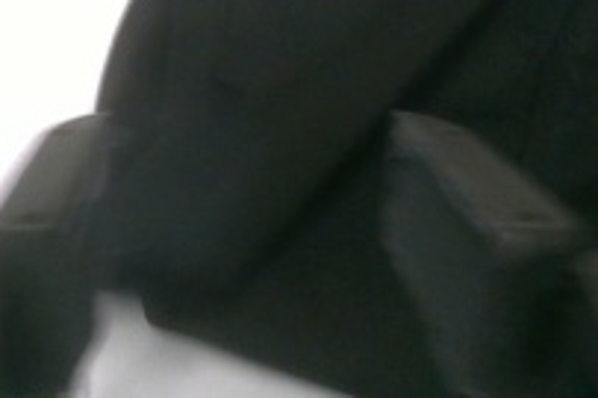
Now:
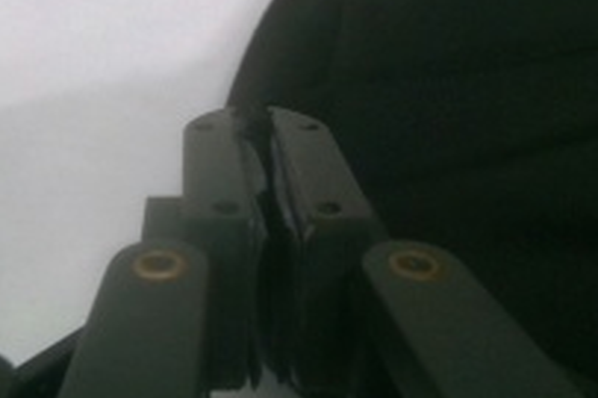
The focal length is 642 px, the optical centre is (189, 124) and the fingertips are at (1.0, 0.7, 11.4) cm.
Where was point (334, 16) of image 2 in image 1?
[168, 14]
